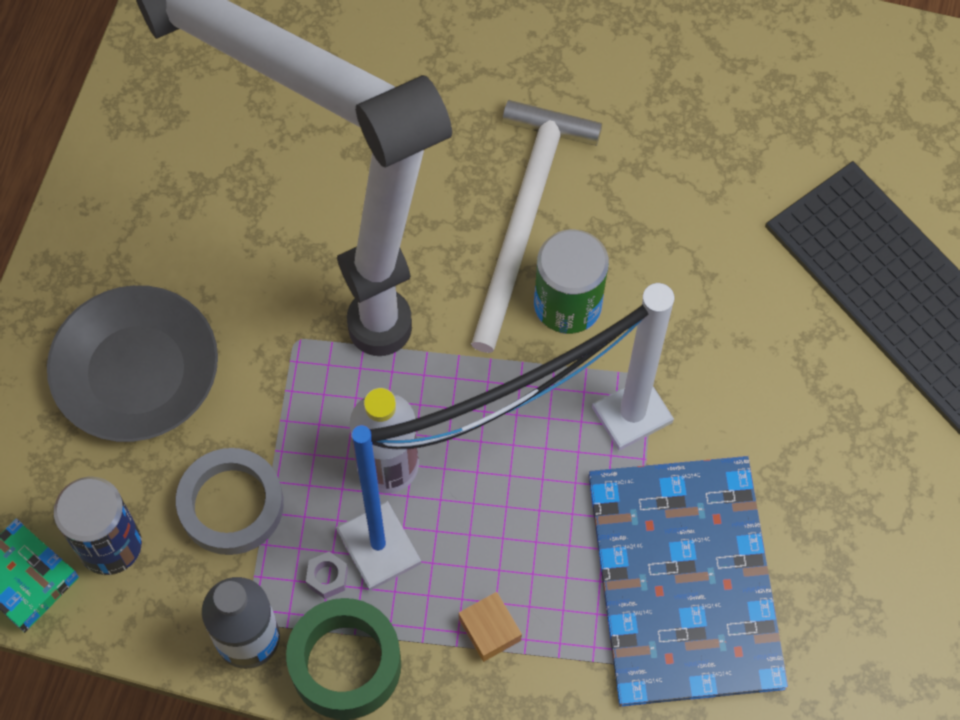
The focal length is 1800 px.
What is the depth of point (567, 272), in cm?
184.9
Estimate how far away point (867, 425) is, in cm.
190.2
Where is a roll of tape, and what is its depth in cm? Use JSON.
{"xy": [331, 621], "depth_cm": 177.8}
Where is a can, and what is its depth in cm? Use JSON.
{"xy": [98, 525], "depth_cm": 172.6}
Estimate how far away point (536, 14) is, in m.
2.11
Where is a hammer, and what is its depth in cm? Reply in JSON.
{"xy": [526, 205], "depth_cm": 197.6}
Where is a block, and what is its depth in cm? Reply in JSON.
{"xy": [490, 626], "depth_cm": 178.3}
